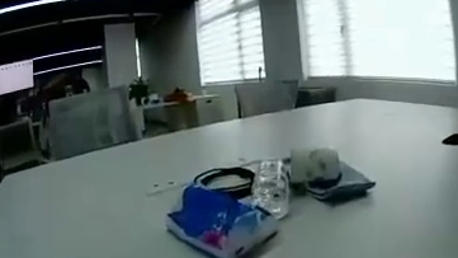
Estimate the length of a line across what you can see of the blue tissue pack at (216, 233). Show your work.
Actual size ≈ 7.6 cm
Endpoints: (206, 254), (235, 199)
Size in pixels = sqrt((235 - 206)^2 + (254 - 199)^2) = 62 px
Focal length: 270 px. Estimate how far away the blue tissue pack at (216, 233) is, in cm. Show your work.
Distance from the camera = focal length * actual size / size in pixels = 270 * 7.6 / 62 = 33.1 cm
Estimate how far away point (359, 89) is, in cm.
244.0
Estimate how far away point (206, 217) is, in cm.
31.9
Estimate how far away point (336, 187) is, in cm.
41.6
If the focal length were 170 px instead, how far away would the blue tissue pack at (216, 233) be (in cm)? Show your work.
Distance from the camera = focal length * actual size / size in pixels = 170 * 7.6 / 62 = 20.8 cm
